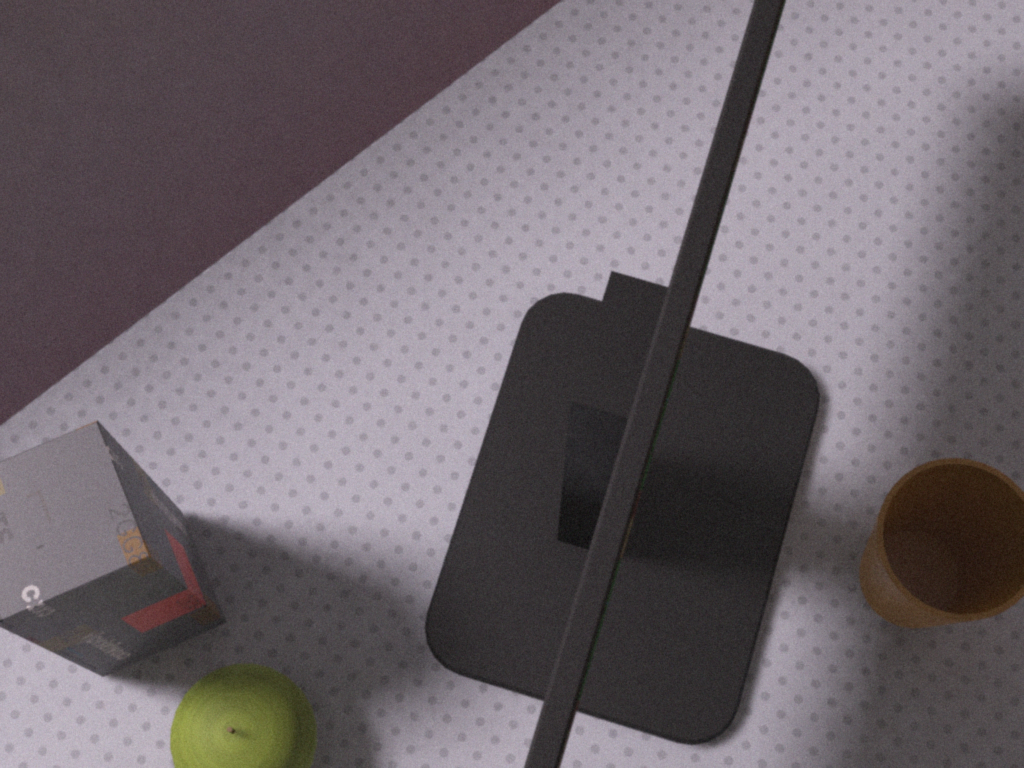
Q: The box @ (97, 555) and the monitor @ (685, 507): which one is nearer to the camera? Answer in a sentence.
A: Comparing the box @ (97, 555) and the monitor @ (685, 507), the smaller distance from the camera belongs to the box.
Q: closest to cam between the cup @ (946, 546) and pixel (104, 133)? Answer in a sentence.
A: Out of the cup @ (946, 546) and pixel (104, 133), closest to the camera is the cup @ (946, 546).
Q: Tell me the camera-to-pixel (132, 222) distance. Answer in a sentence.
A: Pixel (132, 222) appears at a camera distance of 1.368 meters.
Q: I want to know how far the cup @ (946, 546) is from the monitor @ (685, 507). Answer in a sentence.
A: Taking depth into account, the cup @ (946, 546) and the monitor @ (685, 507) are 0.141 meters apart.
